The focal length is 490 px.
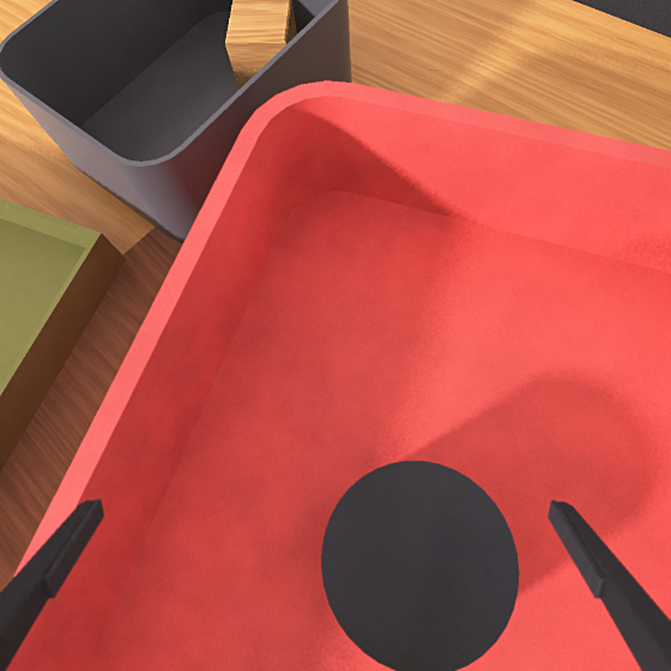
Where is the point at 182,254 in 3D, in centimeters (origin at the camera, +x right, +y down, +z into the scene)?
(-4.6, -2.4, 14.7)

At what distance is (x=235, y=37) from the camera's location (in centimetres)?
21.0

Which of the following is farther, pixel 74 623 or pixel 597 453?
pixel 597 453

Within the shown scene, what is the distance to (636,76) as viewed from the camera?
226 mm

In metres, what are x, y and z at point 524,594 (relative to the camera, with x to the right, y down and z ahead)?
(0.059, 0.082, 0.155)

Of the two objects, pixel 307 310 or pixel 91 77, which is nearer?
pixel 307 310

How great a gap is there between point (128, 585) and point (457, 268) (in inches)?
6.42

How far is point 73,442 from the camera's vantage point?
0.184 meters

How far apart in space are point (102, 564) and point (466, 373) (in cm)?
13.3

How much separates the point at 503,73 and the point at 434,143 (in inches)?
3.82

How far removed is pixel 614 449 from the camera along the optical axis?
0.550ft

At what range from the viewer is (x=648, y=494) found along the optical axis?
0.162 metres

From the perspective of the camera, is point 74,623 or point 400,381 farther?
point 400,381

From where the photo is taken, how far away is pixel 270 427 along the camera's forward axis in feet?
0.585

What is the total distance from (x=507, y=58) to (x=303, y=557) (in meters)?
0.237

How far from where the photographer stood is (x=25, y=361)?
0.578 feet

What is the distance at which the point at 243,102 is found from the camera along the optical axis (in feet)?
0.574

